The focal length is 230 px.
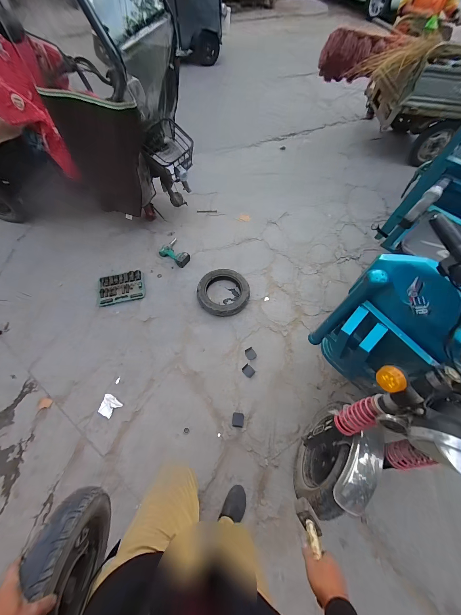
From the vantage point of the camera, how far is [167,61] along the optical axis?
4.449 feet

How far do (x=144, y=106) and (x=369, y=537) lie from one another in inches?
99.96

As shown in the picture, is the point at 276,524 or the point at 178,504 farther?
the point at 276,524

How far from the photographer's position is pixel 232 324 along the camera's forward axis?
1.517 meters

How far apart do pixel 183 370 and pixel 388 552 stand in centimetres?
127.5

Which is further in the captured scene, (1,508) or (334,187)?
(334,187)

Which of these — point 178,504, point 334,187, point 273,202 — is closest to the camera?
point 178,504

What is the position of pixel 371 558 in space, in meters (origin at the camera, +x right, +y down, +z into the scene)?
(0.627, 1.120, 1.011)

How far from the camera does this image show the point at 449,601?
3.183 feet

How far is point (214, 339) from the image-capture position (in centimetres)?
146.3

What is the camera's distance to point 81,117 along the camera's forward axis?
1.313 meters

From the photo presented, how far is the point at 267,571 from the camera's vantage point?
38.64 inches

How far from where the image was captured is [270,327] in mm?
1519

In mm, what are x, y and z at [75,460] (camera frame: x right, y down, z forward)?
(-789, 776, 1153)

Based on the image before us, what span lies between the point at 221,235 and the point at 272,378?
124.6 cm

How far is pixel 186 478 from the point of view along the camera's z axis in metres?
0.685

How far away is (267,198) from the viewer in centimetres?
217.8

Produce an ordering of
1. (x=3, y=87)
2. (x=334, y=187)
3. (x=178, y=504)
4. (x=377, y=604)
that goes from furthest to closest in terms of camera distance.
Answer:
(x=334, y=187) > (x=3, y=87) > (x=377, y=604) > (x=178, y=504)

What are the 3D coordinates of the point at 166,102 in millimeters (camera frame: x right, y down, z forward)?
(-418, -1339, 1481)

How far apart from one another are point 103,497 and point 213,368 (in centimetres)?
79.1

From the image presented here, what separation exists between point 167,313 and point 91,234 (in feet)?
3.199

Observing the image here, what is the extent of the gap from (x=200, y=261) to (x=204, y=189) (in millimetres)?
826

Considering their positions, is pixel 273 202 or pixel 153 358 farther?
pixel 273 202
